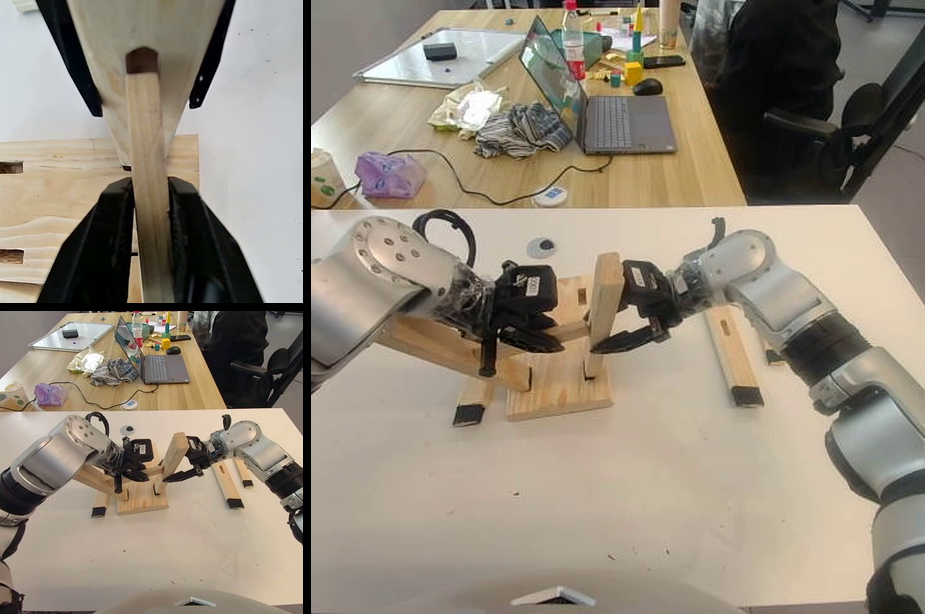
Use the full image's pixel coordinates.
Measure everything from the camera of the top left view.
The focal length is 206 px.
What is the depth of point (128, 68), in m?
0.077
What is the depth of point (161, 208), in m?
0.078
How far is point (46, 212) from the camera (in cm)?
16.1
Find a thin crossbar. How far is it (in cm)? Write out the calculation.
Pixel: (147, 134)
Endpoints: (132, 181), (166, 178)
Apparent size = √((166 - 132)² + (181 - 178)²) = 34 px
True size ≈ 1.3 cm
Depth = focal length · true size / apparent size = 206 · 1.3 / 34 = 7.9 cm
